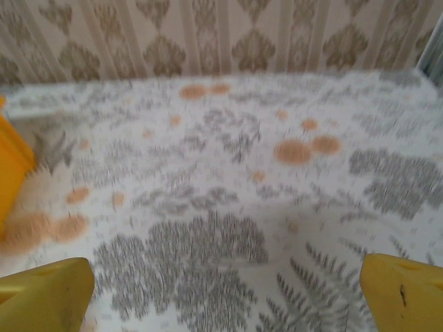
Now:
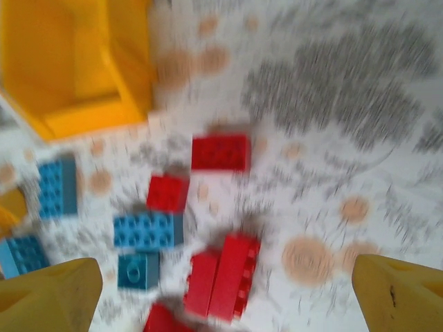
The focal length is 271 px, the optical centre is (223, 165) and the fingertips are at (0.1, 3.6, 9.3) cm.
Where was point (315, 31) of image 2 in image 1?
[171, 212]
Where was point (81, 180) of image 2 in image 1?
out of view
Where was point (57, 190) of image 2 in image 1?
out of view
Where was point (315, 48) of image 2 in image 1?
[169, 225]
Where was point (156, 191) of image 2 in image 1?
out of view
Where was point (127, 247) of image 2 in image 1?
out of view
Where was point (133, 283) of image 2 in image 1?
out of view
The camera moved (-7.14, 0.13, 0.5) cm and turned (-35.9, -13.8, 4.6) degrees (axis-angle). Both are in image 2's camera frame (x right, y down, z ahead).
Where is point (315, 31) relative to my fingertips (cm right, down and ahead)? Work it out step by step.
Match in image 1: (171, 212)
Lens distortion: small
Without the rotation = (171, 212) rotated by (35.9, 13.8, -4.6) degrees = (234, 34)
Parallax in x = 234 - 315 = -81 px
Pixels from centre = 234 - 223 = 11 px
Depth = (focal length * move right - pixels from centre * move ahead) / parallax = (271 * (-7.14) - 11 * 0.5) / (-81) = (-1934.94 - 5.5) / (-81) = -1940.44 / (-81) = 24.0 cm
Right of the camera ~ 8.3 cm
Down from the camera ~ -12.0 cm
From the fingertips = (right, down, depth) - fingertips = (8.3, -12.0, 24.0) - (0.1, 3.6, 9.3) = (8.2, -15.6, 14.7) cm
Between the fingers? no
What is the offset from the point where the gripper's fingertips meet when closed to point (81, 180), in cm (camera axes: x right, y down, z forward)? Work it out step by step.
Match in image 1: out of view, so can't triangulate
Estimated depth ~ 29.8 cm
Right of the camera ~ -15.8 cm
Down from the camera ~ 1.7 cm
From the fingertips = (right, down, depth) - fingertips = (-15.8, 1.7, 29.8) - (0.1, 3.6, 9.3) = (-15.9, -1.9, 20.5) cm
Between the fingers? no
